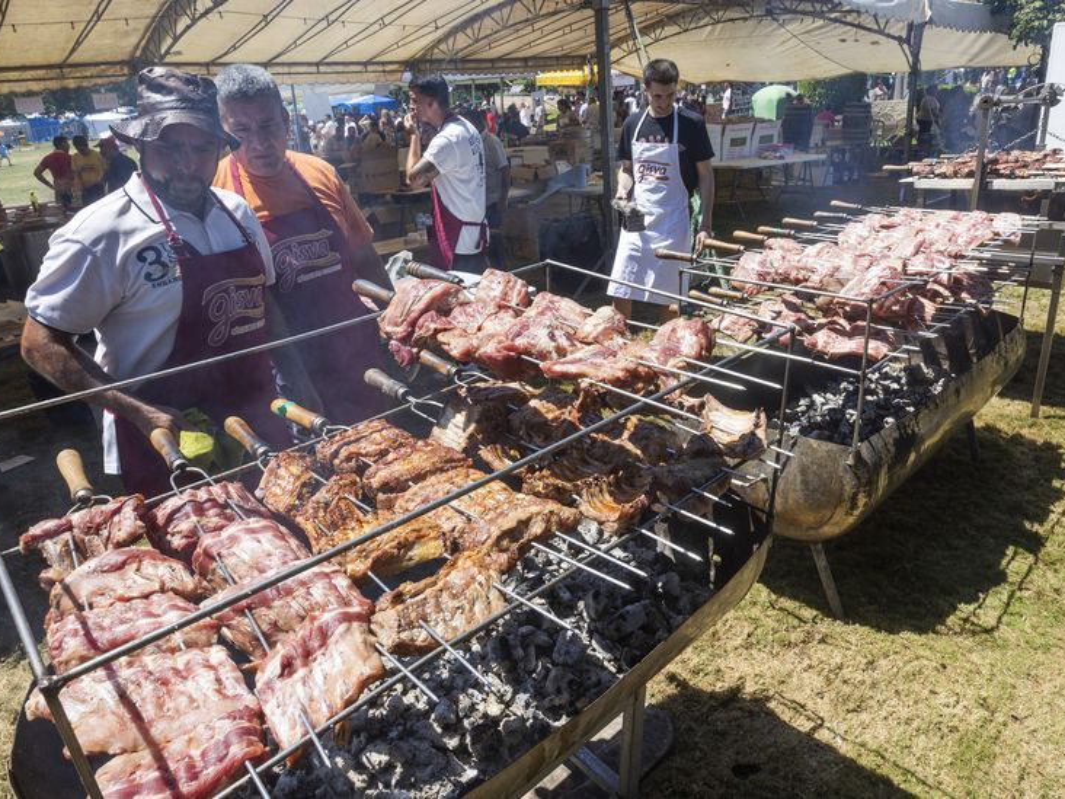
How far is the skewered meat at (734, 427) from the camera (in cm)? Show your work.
Endpoints: (701, 422), (767, 422)
Real size: about 26.5 cm
Size in pixels = 767 - 701 = 66 px
Focal length: about 720 px
Depth = focal length * real size / size in pixels = 720 * 26.5 / 66 = 289.1 cm
